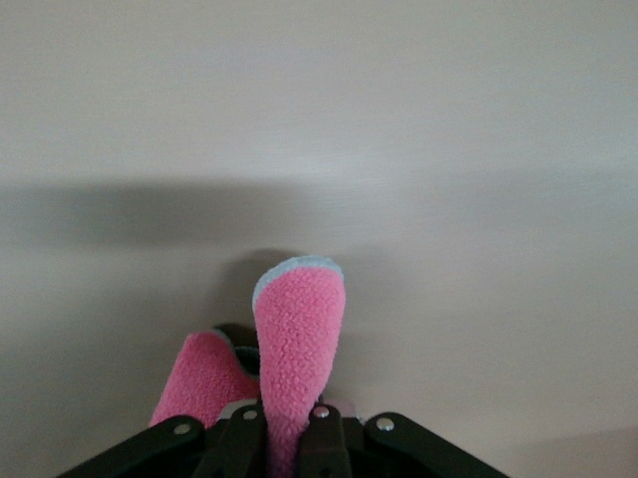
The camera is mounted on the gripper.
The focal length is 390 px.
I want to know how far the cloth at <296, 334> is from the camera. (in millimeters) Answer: 128
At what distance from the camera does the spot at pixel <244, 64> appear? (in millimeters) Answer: 177
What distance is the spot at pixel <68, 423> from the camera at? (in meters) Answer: 0.180
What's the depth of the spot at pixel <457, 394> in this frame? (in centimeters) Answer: 21.4
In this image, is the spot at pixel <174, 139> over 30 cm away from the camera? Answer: No.
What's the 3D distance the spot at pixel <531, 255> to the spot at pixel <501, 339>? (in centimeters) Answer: 5.0
